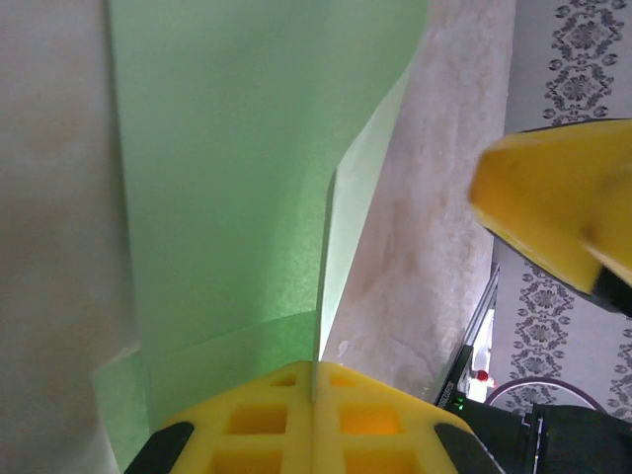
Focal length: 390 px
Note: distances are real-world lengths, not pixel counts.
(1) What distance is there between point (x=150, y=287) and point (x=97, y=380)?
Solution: approximately 2 centimeters
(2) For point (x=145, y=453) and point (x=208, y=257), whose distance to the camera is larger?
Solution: point (x=208, y=257)
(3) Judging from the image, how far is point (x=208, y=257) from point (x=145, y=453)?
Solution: approximately 5 centimeters
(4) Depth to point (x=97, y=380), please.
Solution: approximately 7 centimeters
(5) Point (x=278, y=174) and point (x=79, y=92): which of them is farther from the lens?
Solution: point (x=278, y=174)
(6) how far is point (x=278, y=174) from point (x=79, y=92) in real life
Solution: approximately 6 centimeters
